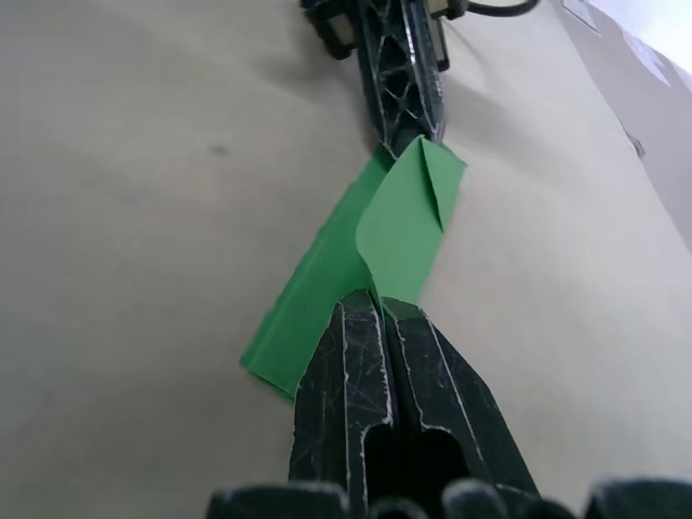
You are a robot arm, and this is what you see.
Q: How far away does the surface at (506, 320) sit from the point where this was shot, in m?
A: 0.135 metres
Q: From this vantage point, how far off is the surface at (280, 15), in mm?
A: 169 millimetres
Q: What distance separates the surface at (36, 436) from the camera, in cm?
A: 6.6 centimetres
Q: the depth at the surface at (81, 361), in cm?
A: 7.4 centimetres
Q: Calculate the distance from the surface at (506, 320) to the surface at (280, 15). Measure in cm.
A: 14.6 centimetres
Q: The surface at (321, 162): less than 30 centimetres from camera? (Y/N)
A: Y
